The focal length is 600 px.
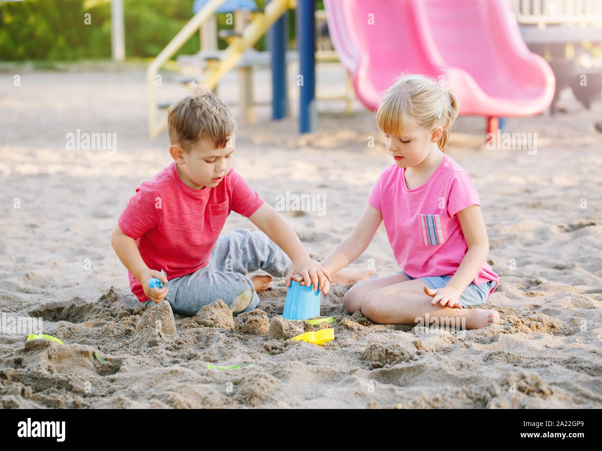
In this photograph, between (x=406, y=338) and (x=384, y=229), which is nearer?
(x=406, y=338)

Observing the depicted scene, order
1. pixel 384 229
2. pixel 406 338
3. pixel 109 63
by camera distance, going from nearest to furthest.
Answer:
pixel 406 338, pixel 384 229, pixel 109 63

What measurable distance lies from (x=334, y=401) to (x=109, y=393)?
2.16 feet

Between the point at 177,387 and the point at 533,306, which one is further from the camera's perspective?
the point at 533,306

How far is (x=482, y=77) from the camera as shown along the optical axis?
6.96 m

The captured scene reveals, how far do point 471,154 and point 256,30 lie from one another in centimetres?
389

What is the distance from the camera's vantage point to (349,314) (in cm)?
251

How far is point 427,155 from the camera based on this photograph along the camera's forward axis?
2.37 metres

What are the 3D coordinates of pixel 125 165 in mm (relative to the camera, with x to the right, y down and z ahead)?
(-1685, -574, 5816)

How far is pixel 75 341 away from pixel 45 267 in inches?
40.4

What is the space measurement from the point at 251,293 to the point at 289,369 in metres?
0.69

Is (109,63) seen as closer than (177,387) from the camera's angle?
No

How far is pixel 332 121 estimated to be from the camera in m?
9.03

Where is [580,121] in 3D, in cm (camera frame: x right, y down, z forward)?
(380, -142, 823)

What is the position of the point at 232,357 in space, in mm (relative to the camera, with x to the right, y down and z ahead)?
(-229, 438, 2006)

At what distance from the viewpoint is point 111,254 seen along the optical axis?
130 inches

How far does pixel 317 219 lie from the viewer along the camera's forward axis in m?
3.91

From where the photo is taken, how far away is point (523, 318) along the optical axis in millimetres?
2309

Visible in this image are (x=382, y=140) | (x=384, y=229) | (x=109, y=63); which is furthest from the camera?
(x=109, y=63)

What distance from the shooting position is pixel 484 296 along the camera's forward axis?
245cm

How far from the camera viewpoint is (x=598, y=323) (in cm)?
222

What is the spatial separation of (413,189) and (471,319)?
21.7 inches

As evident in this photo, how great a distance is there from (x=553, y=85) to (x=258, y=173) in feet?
11.0
